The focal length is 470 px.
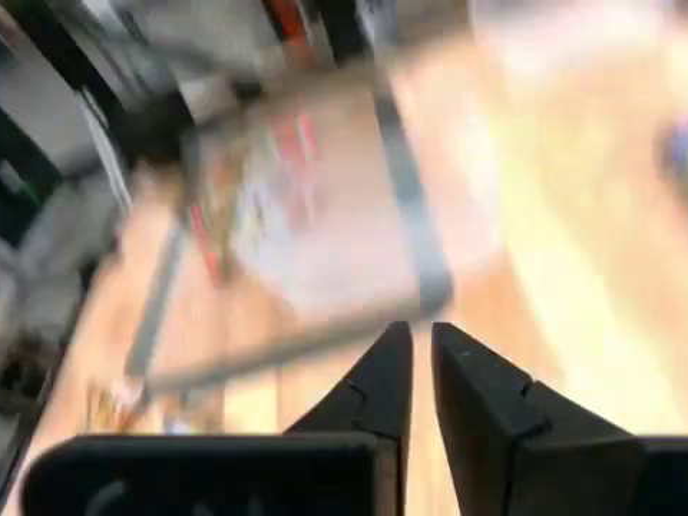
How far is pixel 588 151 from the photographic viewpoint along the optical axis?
360 millimetres

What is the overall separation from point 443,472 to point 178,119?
0.57 meters

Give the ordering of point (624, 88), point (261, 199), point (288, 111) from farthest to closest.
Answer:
1. point (288, 111)
2. point (261, 199)
3. point (624, 88)

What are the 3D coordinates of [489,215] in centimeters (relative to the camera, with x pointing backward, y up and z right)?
(-35.8, 3.3, 11.5)

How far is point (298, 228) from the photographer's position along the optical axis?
17.40 inches

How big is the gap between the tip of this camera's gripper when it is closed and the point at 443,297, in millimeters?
225

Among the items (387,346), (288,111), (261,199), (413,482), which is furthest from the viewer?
(288,111)

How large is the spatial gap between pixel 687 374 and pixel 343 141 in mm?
382

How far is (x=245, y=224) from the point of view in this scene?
479mm

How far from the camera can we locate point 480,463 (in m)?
0.07

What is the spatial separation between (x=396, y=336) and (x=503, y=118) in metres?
0.39

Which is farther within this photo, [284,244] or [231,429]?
[284,244]

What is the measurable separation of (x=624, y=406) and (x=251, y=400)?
239mm

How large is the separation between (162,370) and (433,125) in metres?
0.34

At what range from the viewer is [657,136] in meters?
0.34

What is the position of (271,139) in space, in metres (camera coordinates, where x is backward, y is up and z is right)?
(-0.572, 0.144, -0.087)

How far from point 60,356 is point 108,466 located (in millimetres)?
501

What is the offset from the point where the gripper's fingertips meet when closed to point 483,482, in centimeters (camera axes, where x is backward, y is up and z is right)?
(4.0, -1.5, 0.3)

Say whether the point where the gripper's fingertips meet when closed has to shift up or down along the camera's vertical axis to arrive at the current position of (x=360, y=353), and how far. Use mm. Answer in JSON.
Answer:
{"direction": "down", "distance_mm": 48}

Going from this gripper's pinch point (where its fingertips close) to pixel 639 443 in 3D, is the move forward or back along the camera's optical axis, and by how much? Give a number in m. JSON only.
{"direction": "back", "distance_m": 0.074}

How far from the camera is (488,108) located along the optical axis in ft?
1.46

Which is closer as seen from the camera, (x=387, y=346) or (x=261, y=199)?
(x=387, y=346)

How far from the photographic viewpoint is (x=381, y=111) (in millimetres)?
517

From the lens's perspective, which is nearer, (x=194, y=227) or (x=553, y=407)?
(x=553, y=407)

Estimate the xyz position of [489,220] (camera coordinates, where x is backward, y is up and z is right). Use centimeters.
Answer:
(-35.5, 3.0, 11.4)

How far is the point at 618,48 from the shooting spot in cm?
42.4

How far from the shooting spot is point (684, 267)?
269mm
